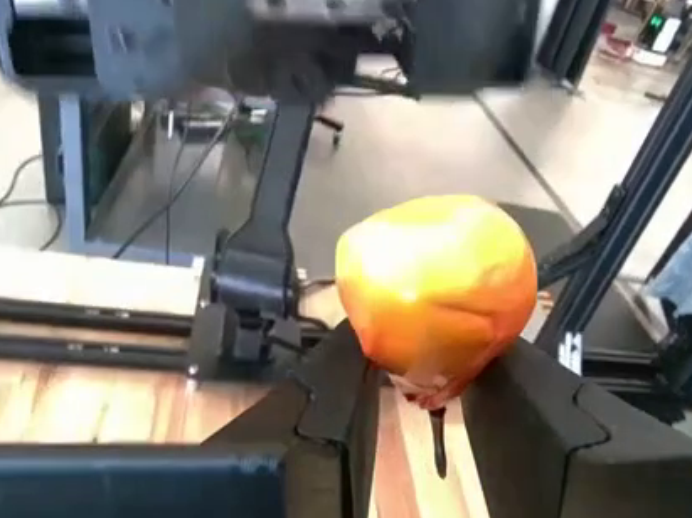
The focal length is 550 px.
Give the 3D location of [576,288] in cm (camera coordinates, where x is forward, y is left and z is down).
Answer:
(59.6, -25.6, 3.3)

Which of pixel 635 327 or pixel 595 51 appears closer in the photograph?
pixel 635 327

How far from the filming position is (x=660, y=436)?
0.197 feet

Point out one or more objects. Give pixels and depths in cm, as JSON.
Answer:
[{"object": "fruit", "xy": [438, 296], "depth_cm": 7.2}]

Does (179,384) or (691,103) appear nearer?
(691,103)

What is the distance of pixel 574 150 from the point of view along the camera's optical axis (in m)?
4.196

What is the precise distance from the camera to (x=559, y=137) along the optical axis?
438.4 centimetres

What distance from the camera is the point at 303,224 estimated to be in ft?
8.207

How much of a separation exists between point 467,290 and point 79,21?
152mm

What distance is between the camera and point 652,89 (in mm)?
5161

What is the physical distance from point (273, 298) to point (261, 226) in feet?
0.237

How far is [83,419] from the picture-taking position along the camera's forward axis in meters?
0.534

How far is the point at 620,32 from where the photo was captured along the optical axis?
5.276m

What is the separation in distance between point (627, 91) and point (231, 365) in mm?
5807

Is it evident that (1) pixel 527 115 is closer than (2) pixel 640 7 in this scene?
Yes

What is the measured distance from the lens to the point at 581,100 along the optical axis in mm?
5214

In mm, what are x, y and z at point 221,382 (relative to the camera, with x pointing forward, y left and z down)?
(593, 133, 133)
